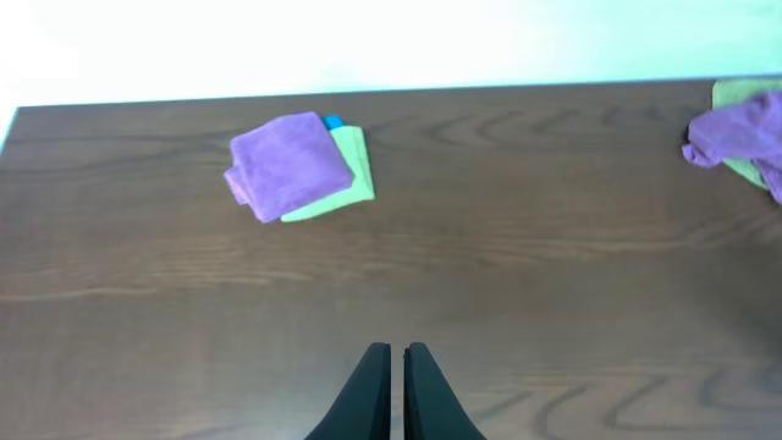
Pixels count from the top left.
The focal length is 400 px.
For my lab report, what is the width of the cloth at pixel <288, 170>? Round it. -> About 6 inches.
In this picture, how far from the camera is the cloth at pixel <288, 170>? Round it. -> About 22 inches.
